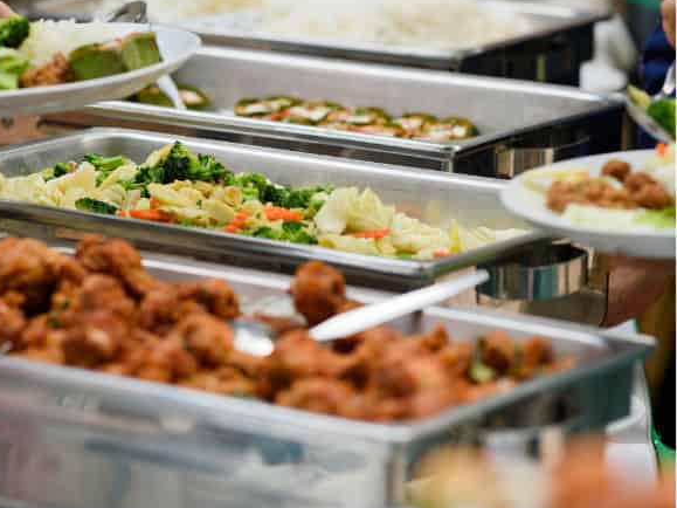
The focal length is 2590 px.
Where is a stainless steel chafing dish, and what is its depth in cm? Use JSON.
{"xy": [396, 91], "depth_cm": 252.6}
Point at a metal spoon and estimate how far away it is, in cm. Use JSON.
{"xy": [359, 317], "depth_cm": 171.6}
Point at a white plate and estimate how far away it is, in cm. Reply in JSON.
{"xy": [73, 90], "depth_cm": 198.2}
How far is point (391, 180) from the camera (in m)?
2.12
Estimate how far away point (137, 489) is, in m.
1.62
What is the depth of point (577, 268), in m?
1.91
